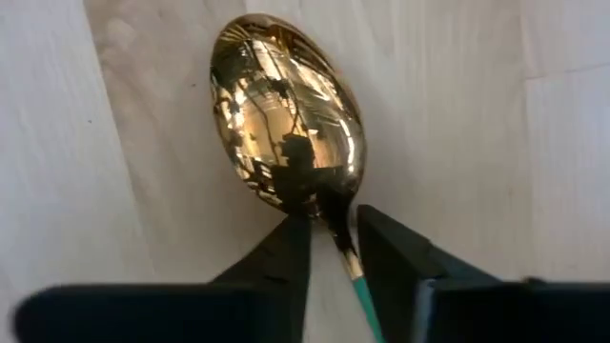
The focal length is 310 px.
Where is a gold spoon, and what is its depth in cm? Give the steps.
Position in the image: (287, 114)
Edges: (266, 201), (365, 152)
Size in pixels = √((365 − 266)² + (201 − 152)²) = 110 px
True size ≈ 3.2 cm
Depth = focal length × true size ÷ size in pixels = 310 × 3.2 ÷ 110 = 9.0 cm
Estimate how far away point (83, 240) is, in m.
0.098
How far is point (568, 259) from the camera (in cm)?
12.3
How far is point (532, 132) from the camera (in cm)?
11.3
